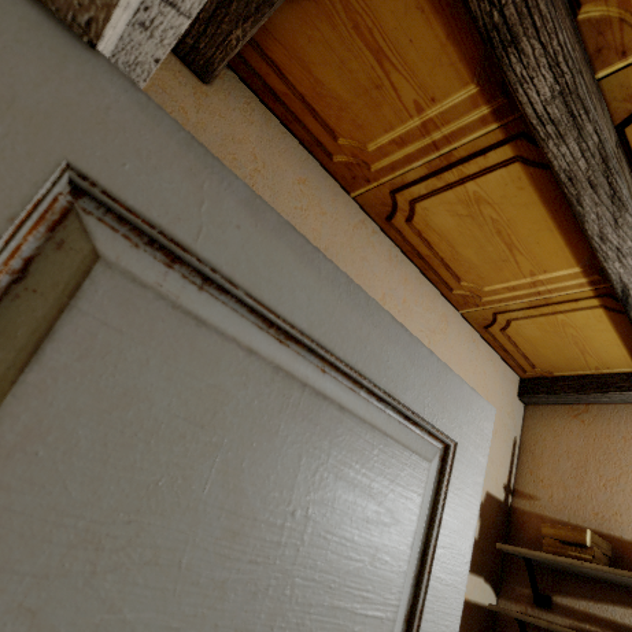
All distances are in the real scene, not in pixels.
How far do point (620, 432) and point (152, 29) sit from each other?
2458 mm

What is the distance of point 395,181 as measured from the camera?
1.62 meters

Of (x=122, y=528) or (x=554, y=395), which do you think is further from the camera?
(x=554, y=395)

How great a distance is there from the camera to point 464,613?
72.6 inches

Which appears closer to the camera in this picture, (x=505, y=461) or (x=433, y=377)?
(x=433, y=377)

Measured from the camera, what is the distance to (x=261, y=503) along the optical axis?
60 cm

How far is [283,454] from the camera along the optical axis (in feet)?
2.08

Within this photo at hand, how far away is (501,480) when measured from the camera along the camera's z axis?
2217mm

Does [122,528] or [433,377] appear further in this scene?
[433,377]

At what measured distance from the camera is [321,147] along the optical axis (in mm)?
1620

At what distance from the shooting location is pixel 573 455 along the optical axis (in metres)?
2.15

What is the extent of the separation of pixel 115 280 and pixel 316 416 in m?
0.34

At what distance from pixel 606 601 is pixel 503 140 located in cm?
196

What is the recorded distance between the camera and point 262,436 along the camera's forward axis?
0.62 m

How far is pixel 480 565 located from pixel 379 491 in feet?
5.53

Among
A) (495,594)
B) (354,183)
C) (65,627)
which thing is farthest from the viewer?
(495,594)

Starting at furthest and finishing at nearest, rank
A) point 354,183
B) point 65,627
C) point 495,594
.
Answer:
1. point 495,594
2. point 354,183
3. point 65,627

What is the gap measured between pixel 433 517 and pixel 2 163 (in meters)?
0.87

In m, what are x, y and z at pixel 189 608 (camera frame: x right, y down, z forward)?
(-0.15, 0.35, 0.52)

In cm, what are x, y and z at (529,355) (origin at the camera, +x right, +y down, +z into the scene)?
(117, 22, 227)

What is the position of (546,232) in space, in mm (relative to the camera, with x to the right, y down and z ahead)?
(845, -303, 1553)

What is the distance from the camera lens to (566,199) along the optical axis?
1.41m

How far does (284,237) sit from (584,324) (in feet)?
5.77
